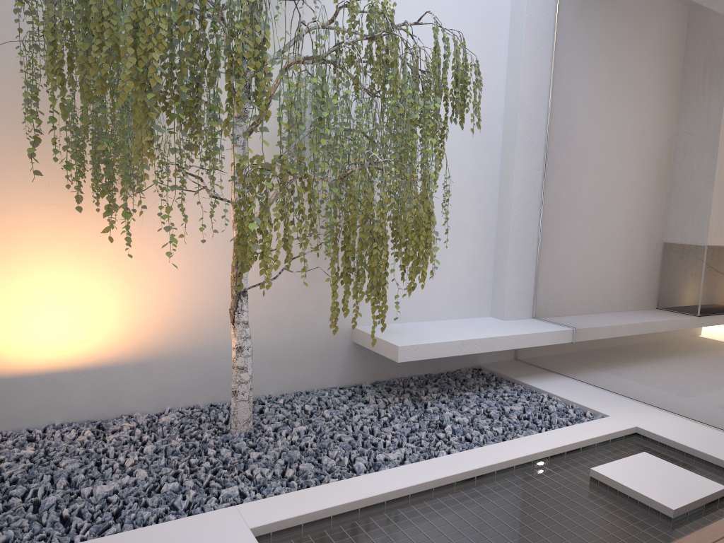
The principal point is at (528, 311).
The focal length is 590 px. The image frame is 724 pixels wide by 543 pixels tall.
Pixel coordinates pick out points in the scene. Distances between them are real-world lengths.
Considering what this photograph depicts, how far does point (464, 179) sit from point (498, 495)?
2588 millimetres

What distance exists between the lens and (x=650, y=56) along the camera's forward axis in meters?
3.85

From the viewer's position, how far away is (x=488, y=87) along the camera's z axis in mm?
4469

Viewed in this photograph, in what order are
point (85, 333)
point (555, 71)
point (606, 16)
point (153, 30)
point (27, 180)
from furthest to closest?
point (555, 71)
point (606, 16)
point (85, 333)
point (27, 180)
point (153, 30)

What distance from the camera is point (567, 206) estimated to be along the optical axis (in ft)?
14.8

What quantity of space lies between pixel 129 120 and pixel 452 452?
1.98m

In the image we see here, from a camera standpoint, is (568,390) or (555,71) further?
(555,71)

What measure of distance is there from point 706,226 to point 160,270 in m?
3.15

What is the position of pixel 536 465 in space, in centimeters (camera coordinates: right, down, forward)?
(5, 78, 301)

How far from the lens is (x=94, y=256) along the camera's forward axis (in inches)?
123

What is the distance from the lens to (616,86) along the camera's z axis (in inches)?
161

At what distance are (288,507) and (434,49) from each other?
217 centimetres

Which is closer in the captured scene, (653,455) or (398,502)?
(398,502)

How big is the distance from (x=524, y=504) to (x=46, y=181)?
9.37 feet

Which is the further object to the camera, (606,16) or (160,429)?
(606,16)

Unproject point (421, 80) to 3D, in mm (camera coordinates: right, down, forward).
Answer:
(-628, -1293, 3330)

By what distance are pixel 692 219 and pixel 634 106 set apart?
92 centimetres

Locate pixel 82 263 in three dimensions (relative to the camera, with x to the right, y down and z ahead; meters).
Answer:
(-2.34, -0.25, 3.10)

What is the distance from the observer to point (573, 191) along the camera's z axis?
4450mm

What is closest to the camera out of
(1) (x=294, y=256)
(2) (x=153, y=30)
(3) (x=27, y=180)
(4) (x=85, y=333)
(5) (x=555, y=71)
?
(2) (x=153, y=30)

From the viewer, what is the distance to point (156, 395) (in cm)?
342

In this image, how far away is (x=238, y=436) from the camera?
10.3ft

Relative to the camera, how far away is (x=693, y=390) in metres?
3.68
